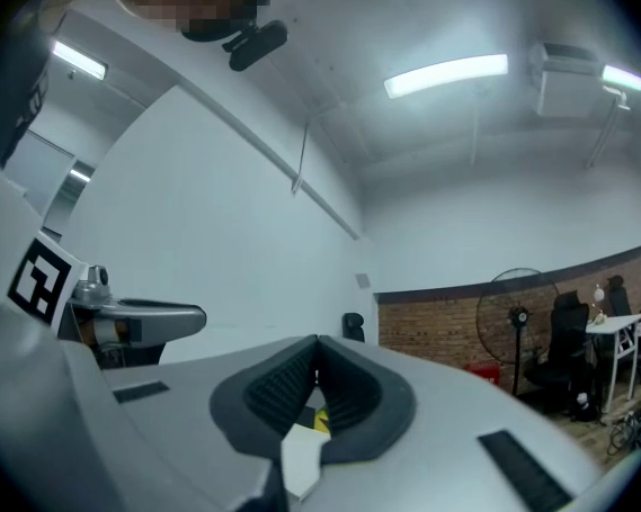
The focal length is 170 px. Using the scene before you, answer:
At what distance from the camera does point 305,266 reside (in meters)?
1.269

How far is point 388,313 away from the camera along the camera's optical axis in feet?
6.746

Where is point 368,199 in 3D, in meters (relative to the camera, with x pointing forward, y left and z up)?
(2.530, -0.763, 0.884)

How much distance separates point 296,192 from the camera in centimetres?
128.0

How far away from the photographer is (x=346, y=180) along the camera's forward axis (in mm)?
2085

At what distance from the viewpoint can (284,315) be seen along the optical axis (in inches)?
40.28

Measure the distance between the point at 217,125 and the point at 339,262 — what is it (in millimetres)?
1518

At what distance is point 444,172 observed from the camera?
1.958 meters

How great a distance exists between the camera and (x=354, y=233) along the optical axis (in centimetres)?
209.3

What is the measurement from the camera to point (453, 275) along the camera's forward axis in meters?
1.630

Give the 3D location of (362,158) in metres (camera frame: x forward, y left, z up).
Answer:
(2.192, -0.601, 1.408)

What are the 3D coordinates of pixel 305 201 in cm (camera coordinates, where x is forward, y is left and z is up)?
(137.0, 12.2, 45.1)

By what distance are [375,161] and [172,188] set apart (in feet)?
7.700

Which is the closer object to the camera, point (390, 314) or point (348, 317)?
point (348, 317)

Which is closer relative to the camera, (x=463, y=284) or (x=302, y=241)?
(x=302, y=241)

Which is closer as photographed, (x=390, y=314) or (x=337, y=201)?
(x=337, y=201)

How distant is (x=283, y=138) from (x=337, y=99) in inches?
32.60

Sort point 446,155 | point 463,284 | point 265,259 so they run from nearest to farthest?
point 265,259 < point 463,284 < point 446,155

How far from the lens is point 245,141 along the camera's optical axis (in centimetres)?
88.6

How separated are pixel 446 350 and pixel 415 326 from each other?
0.465 metres

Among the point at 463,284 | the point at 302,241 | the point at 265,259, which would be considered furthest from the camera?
the point at 463,284

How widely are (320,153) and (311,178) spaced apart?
1.502ft

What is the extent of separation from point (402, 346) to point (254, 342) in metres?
1.815
